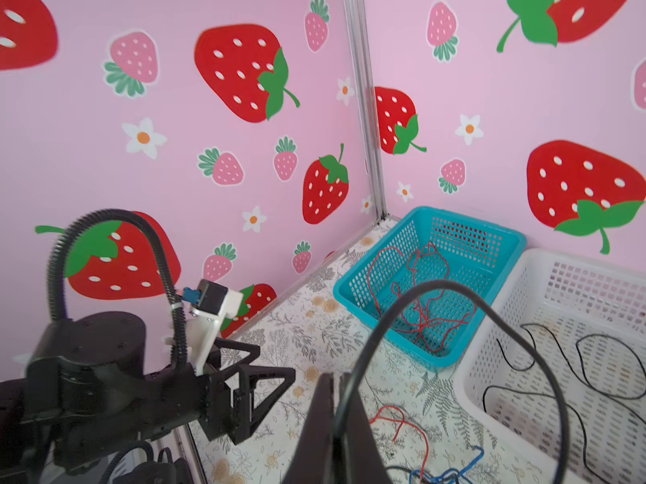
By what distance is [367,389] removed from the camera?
1.655 feet

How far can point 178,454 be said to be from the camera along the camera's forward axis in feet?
1.673

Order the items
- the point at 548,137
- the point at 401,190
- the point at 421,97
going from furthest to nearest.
the point at 401,190 → the point at 421,97 → the point at 548,137

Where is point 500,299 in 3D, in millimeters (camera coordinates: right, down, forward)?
(304, 91, 451)

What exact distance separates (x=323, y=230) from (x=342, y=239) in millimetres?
92

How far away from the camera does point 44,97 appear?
0.402m

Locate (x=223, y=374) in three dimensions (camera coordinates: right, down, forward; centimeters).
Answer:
(-10.4, 13.0, 29.4)

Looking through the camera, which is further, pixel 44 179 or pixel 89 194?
pixel 89 194

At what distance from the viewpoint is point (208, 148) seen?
552 mm

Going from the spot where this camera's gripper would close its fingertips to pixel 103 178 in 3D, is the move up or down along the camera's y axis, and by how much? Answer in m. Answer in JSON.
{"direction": "up", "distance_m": 0.149}

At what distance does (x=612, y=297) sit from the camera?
444mm

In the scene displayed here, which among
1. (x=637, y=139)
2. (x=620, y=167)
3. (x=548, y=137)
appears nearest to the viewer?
(x=637, y=139)

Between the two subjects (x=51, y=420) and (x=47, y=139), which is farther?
(x=47, y=139)

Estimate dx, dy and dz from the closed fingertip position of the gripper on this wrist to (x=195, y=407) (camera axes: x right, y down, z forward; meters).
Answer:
(-0.135, 0.112, 0.196)

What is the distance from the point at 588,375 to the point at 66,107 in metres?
0.895

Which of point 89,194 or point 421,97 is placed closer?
point 89,194

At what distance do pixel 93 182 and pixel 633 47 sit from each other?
32.66 inches

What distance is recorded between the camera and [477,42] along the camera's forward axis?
482 millimetres

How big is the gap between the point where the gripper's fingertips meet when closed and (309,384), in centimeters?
49.6

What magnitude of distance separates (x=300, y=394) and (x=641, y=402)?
0.533 meters

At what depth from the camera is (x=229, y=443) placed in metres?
0.502

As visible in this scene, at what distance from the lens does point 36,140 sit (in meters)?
0.413

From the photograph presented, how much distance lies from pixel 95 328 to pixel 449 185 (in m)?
0.712

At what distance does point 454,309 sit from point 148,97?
690mm

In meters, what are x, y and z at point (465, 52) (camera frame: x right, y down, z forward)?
(0.279, -0.347, 0.506)

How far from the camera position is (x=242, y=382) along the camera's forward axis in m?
0.287

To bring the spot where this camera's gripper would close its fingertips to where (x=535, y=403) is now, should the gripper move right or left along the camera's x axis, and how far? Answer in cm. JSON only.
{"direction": "right", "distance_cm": 33.0}
